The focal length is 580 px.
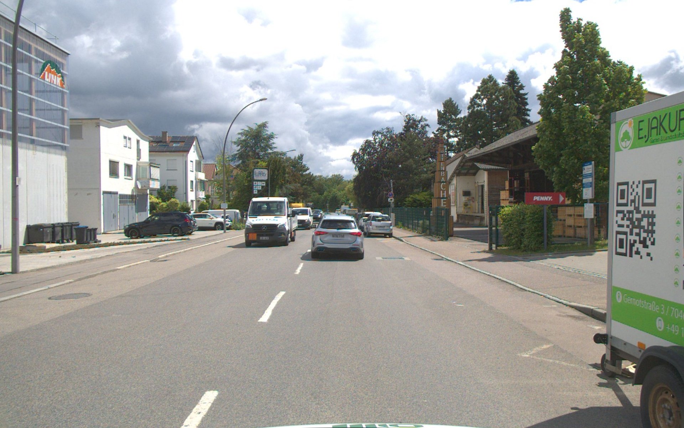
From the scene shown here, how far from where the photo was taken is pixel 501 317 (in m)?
8.78

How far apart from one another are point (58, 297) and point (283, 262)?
7729 millimetres

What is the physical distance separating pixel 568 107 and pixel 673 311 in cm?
1755

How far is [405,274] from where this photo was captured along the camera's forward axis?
15.2 metres

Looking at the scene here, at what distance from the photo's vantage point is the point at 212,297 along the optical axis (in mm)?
10727

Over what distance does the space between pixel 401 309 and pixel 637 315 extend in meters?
5.23

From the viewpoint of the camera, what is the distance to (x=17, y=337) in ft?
24.2

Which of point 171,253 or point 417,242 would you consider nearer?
point 171,253

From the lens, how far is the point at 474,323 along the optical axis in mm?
8292

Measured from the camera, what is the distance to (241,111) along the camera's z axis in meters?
45.1

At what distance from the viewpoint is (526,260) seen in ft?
60.1

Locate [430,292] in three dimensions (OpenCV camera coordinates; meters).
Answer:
(1.68, 1.58, 11.59)

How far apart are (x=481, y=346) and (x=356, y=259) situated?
1281 cm

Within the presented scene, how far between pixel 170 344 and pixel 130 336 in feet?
2.38

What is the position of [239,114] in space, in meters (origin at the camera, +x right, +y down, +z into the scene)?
(-8.46, -7.15, 45.11)

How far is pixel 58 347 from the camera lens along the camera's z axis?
22.2ft

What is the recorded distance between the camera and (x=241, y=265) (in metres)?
17.5

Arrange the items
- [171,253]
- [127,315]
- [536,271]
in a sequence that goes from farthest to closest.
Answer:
[171,253]
[536,271]
[127,315]

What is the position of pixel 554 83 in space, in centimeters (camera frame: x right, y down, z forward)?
(760, -444, 2110)

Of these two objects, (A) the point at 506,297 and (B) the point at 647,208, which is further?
(A) the point at 506,297

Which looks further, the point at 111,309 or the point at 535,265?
the point at 535,265

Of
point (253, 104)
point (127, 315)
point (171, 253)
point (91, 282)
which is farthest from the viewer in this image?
point (253, 104)

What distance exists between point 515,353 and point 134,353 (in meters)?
4.28
